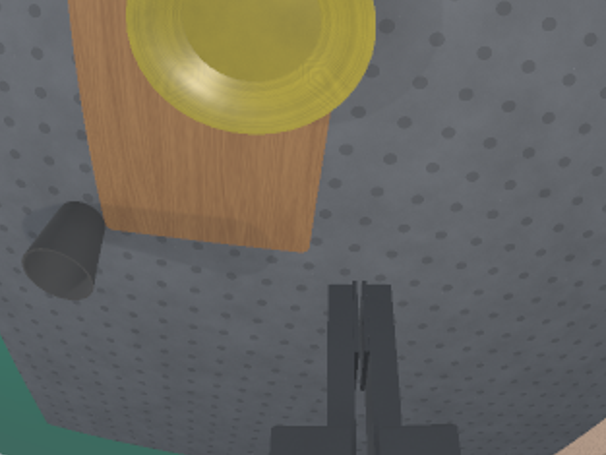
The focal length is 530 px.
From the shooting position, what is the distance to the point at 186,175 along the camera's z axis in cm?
49.9

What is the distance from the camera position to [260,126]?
0.430 meters

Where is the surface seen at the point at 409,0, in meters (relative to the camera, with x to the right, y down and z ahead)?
(0.077, -0.168, 0.362)

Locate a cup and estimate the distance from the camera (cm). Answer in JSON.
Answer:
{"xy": [68, 239], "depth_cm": 48.9}

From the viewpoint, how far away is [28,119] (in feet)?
1.508

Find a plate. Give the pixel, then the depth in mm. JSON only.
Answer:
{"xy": [250, 20], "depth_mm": 378}

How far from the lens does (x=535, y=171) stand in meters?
0.468

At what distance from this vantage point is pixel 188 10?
1.227 feet

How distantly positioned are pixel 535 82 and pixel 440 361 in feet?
1.470

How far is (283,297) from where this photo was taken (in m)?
0.627

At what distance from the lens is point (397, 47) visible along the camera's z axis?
1.282ft

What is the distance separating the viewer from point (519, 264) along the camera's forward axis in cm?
56.4

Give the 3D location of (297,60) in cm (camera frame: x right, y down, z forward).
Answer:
(-0.6, -13.0, 40.1)
